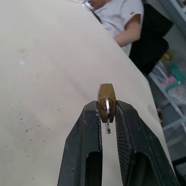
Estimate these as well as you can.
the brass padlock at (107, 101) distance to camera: 0.097 m
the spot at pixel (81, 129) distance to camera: 0.073 m
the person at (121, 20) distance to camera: 0.861 m
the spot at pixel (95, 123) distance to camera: 0.073 m
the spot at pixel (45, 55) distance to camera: 0.185 m
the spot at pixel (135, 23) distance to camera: 0.838 m
